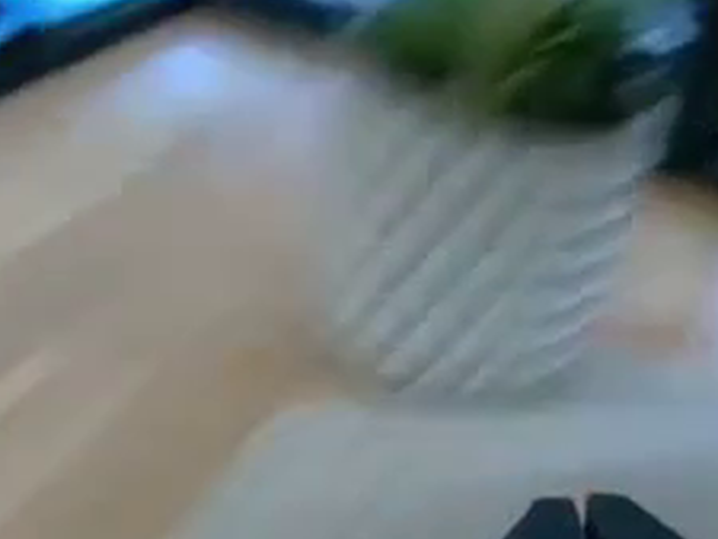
What's the camera's distance to point (314, 486)?
A. 0.235 m
B. 0.379 m
B.
What distance is point (263, 307) from the camera at?
A. 0.473 m
B. 0.224 m
A.
Distance of point (307, 279) from camera < 0.7 m?
A. Yes
B. No
A.
How far from the camera would you say point (633, 33) is?
A. 0.379 m
B. 0.139 m
C. 0.230 m
D. 0.084 m
A.
Please determine how far apart point (499, 495) and point (486, 419) are.
A. 0.044 m
B. 0.082 m
C. 0.152 m
D. 0.281 m
A.
Report the depth value at point (486, 419).
A. 0.182 m
B. 0.278 m
C. 0.426 m
D. 0.653 m
C.
From the camera's point of view, is point (416, 97) more than 0.88 m away?
A. Yes
B. No
B.
